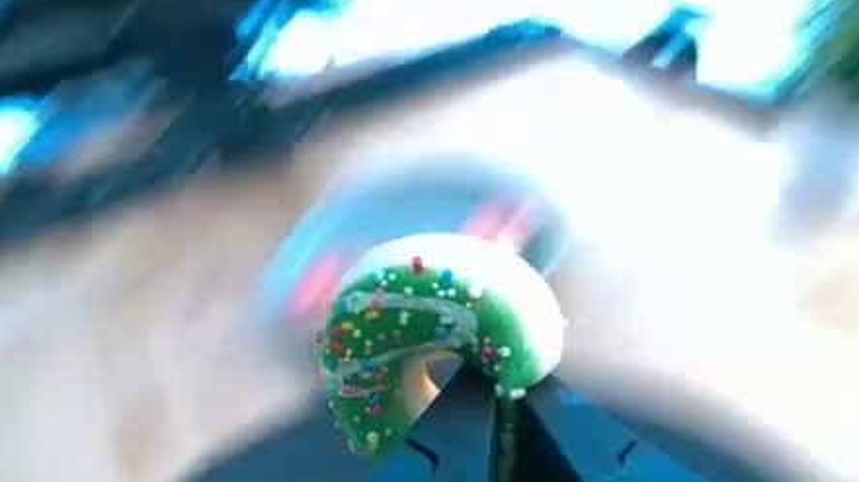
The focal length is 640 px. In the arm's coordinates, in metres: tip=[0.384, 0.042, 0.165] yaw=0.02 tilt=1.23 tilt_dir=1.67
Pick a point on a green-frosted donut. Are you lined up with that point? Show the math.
Green-frosted donut: at (426, 332)
Where the gripper would land if it went straight down: (509, 386)
Gap right in the picture ≈ -0.011 m
Gap up in the picture ≈ -0.002 m
Picture right, in the arm's axes = (cos(yaw), sin(yaw)) = (cos(0.02), sin(0.02)) = (1.000, 0.020)
Picture up, in the arm's axes = (-sin(yaw), cos(yaw)) = (-0.020, 1.000)
Move = gap right × picture right + gap up × picture up = -0.011 × (1.000, 0.020) + (-0.002) × (-0.020, 1.000) = (-0.011, -0.002) m
New position = tip + move = (0.384, 0.042) + (-0.011, -0.002) = (0.373, 0.040) m
Length of the move = √((-0.011)² + (-0.002)²) = 0.011 m
Lined up (within 0.02 m)? 0.011 < 0.02, so yes
